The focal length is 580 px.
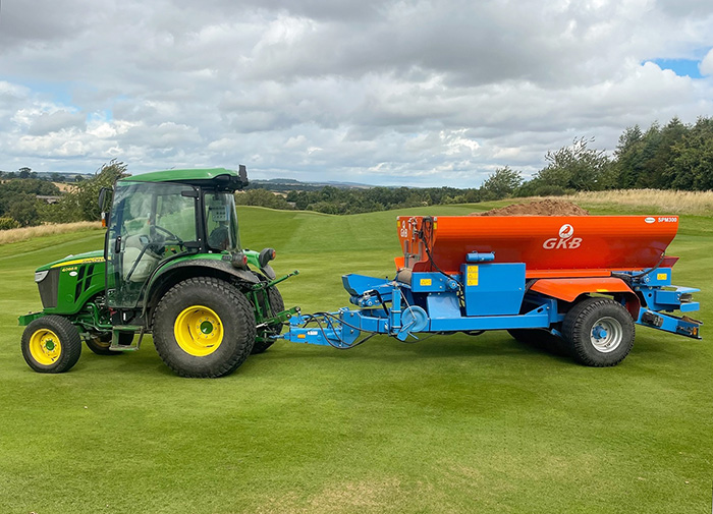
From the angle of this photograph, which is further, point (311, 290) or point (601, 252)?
point (311, 290)

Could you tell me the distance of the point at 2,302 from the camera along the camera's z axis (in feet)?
39.5

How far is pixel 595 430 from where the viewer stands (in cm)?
466

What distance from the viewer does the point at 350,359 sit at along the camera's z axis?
7.02m

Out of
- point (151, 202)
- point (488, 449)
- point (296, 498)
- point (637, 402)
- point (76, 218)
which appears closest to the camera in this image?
point (296, 498)

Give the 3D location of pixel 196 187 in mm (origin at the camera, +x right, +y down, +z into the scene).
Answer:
(-1782, -769, 6461)

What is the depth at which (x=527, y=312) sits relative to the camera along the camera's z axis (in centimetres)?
711

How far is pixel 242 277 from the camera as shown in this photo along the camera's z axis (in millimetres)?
6230

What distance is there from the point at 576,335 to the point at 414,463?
336cm

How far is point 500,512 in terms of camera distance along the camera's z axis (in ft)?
11.2

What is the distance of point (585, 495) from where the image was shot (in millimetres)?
3611

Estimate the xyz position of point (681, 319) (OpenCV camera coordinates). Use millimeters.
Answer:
(3946, 753, 7055)

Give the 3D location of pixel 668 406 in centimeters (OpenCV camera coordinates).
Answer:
(281, 135, 523)

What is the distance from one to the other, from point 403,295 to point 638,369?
276 cm

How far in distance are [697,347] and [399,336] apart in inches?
157

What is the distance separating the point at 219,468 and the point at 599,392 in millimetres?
3724

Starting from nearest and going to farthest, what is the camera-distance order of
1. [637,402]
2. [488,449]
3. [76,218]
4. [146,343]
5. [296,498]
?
[296,498], [488,449], [637,402], [146,343], [76,218]

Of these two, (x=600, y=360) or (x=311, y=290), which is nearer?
(x=600, y=360)

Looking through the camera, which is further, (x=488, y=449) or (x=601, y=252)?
(x=601, y=252)

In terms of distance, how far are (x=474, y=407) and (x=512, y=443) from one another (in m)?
0.81

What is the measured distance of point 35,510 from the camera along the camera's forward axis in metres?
3.38

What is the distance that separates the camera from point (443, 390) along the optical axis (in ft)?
18.8

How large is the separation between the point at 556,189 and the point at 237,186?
194 ft
